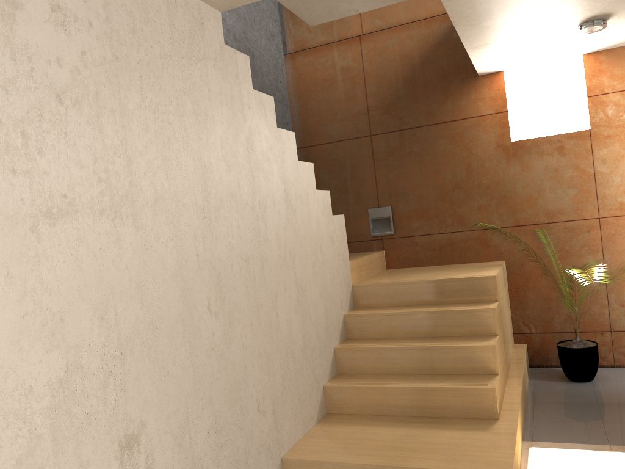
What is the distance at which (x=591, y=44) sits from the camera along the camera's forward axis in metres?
4.08

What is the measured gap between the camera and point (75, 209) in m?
1.76

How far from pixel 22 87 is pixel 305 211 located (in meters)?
2.04

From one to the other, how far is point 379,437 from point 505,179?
260 cm

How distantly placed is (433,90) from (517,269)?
67.7 inches

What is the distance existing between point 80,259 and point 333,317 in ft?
7.27

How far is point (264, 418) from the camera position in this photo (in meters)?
2.74

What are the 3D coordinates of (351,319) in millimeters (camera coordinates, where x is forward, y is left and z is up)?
(3884, -282, -607)

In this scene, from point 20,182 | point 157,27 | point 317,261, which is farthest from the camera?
point 317,261

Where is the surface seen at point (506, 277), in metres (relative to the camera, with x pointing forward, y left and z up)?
(4.57, -1.63, -0.36)

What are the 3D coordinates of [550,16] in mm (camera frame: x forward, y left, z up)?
(3351, -1472, 1347)

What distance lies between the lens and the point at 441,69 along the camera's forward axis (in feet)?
15.6

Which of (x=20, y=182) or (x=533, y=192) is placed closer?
(x=20, y=182)

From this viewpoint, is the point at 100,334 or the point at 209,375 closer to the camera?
the point at 100,334

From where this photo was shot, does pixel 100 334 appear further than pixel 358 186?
No

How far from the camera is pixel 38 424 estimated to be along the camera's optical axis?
1560 millimetres

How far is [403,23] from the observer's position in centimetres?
496

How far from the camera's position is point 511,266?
4623 mm

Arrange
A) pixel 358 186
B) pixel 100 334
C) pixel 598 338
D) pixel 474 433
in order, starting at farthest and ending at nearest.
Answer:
pixel 358 186
pixel 598 338
pixel 474 433
pixel 100 334

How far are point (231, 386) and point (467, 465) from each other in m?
1.17

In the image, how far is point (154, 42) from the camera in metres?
2.22

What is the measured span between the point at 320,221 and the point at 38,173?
223 centimetres

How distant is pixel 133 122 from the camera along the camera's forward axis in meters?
2.06
